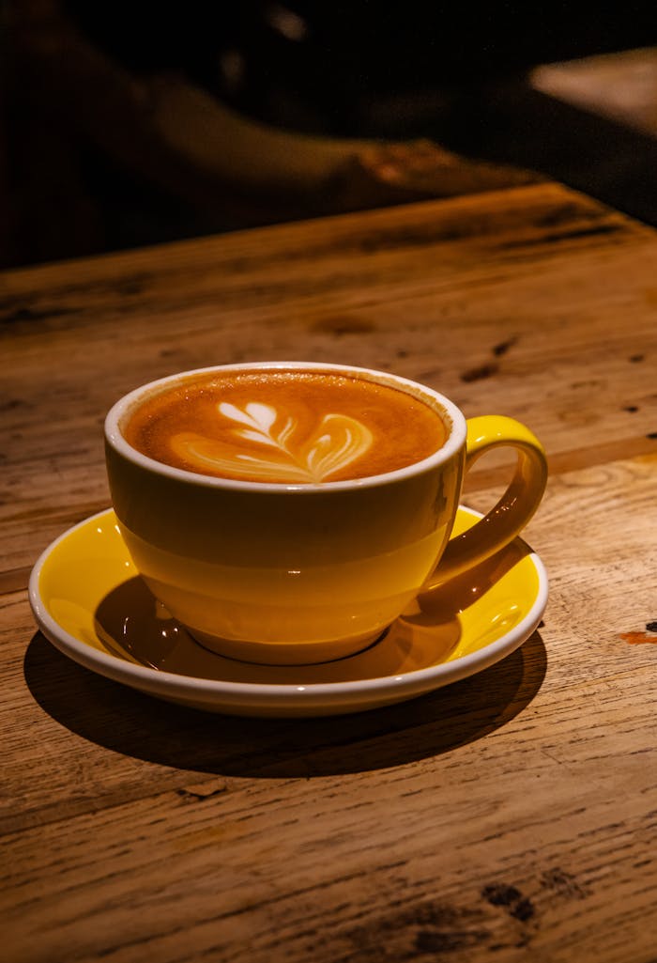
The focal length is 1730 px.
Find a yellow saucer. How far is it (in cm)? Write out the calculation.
Pixel: (199, 677)
Edges: (38, 623), (530, 634)
Span in the image = sqrt((530 - 38)^2 + (634 - 623)^2) = 492 px
Actual span ≈ 14.3 cm
Depth = focal length * actual span / span in the image = 1730 * 14.3 / 492 = 50.3 cm
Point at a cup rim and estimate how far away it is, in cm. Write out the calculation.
Pixel: (309, 488)
Edges: (107, 432), (465, 427)
Span in the image = sqrt((465 - 107)^2 + (432 - 427)^2) = 358 px
Actual span ≈ 10.2 cm
Depth = focal length * actual span / span in the image = 1730 * 10.2 / 358 = 49.3 cm
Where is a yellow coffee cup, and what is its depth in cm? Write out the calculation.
Pixel: (309, 532)
Edges: (131, 551), (536, 504)
Span in the image = sqrt((536 - 131)^2 + (551 - 504)^2) = 408 px
Actual span ≈ 11.2 cm
Depth = focal length * actual span / span in the image = 1730 * 11.2 / 408 = 47.5 cm
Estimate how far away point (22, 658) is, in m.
0.507
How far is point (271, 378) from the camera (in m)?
0.534
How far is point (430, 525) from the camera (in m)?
0.480
